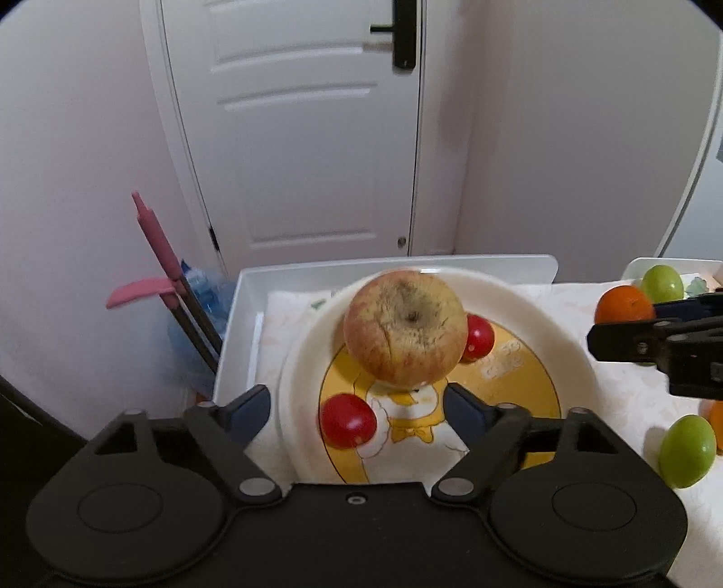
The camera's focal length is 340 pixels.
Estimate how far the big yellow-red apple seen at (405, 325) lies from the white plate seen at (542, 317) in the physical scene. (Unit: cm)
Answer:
12.1
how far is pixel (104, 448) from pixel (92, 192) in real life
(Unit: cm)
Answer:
78.2
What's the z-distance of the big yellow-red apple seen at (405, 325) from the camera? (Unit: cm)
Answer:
17.6
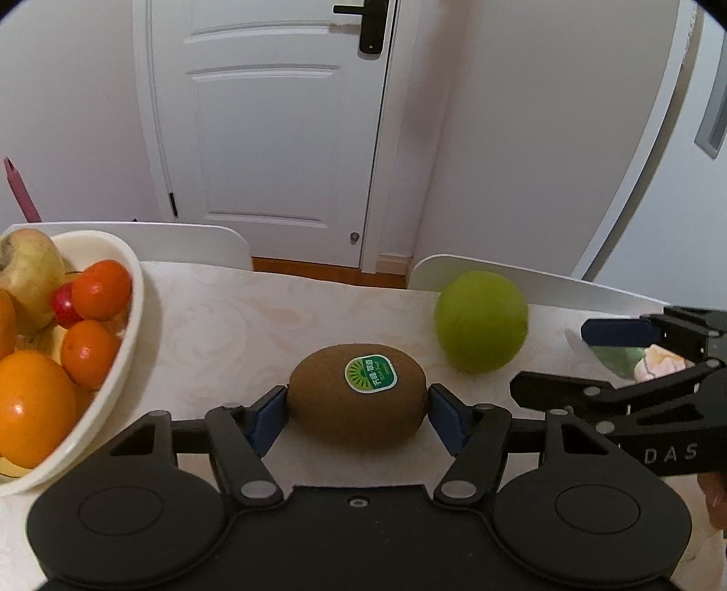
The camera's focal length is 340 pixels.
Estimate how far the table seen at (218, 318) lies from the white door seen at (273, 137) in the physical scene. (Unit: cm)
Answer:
97.3
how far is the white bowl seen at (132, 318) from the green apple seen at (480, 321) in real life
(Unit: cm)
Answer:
17.9
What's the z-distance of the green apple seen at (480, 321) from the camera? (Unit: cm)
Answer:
16.2
